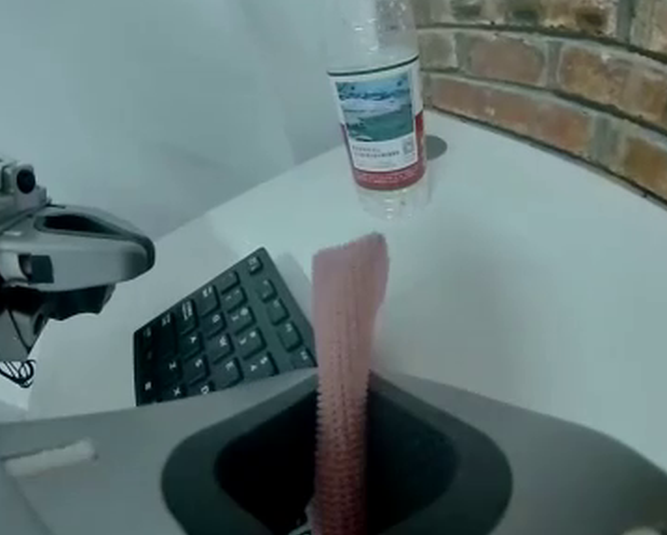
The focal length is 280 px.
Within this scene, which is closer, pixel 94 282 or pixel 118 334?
pixel 94 282

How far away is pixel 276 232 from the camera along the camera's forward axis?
0.27m

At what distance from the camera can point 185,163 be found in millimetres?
407

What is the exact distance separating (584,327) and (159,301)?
341 millimetres

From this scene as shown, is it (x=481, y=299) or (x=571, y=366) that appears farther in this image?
(x=481, y=299)

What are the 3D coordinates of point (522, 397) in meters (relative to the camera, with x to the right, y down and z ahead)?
(0.099, 0.072, 0.127)

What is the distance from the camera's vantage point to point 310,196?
298 millimetres

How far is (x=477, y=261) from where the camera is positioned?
0.622 ft

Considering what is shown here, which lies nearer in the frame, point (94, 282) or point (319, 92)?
point (94, 282)

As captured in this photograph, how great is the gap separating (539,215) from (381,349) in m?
0.17

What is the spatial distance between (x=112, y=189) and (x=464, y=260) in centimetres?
50.4

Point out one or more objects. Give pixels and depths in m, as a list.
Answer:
- pink cloth (351, 323): 0.093 m

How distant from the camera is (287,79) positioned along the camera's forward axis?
38.3cm

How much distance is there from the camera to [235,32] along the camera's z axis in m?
0.31

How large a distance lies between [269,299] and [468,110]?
342 mm

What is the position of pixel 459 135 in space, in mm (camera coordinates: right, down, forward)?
(158, -164, 309)

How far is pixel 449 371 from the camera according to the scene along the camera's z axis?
0.490ft

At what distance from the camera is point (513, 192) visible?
0.22 meters
